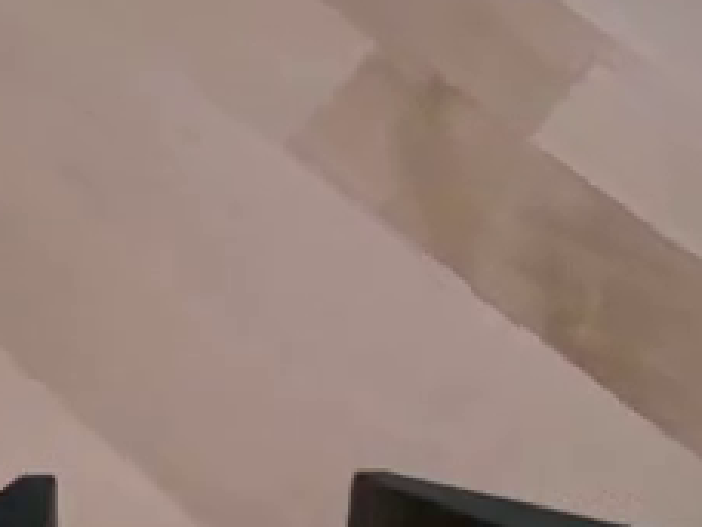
### Is the gap between the camera and the surface at [564, 263] smaller than 0.16 m? Return a boolean.
false

### Is the gap between the camera and the surface at [398, 44] smaller than 0.2 m? Return a boolean.
false

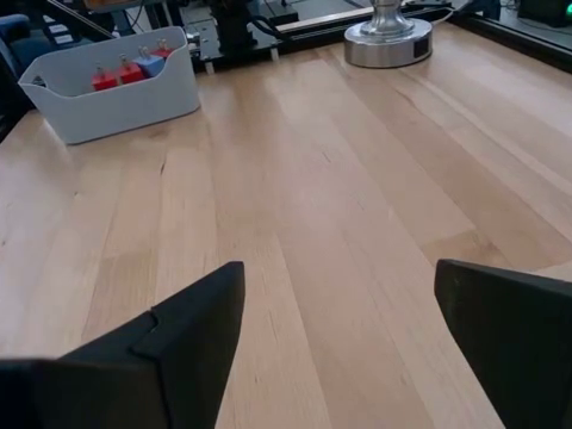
### Is the gap between the camera and the surface at [175, 314] smaller than 0.03 m? Return a boolean.
false

### Is the gap between the camera and the surface at [319, 287] smaller than 0.16 m? Return a boolean.
false

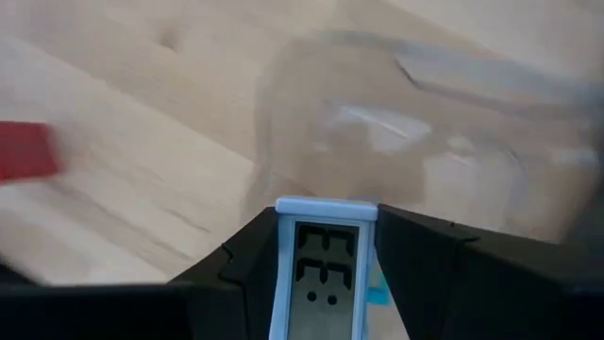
### Is the gap between the camera and the surface at [133, 195] smaller than 0.4 m? Return a boolean.
true

### Is the gap between the camera and the surface at [484, 176] smaller than 0.31 m? Return a boolean.
true

